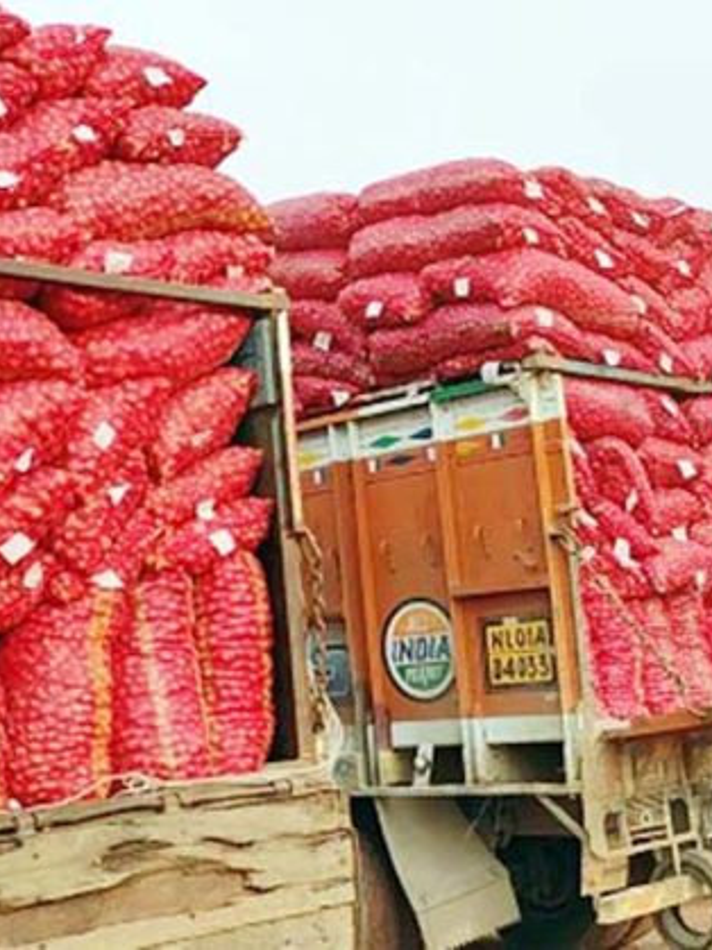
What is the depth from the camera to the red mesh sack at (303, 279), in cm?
747.3
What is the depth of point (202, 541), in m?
4.492
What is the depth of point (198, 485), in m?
4.547
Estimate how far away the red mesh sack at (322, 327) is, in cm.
730.5
